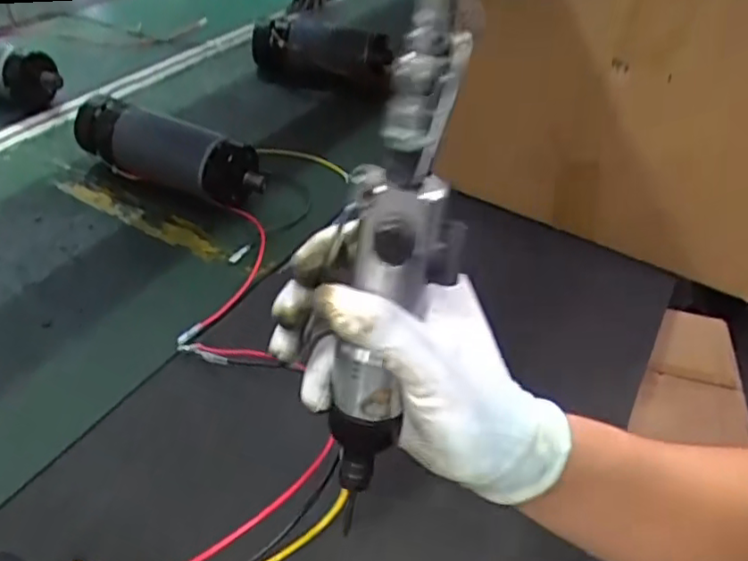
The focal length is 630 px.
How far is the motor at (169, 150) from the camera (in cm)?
72.8
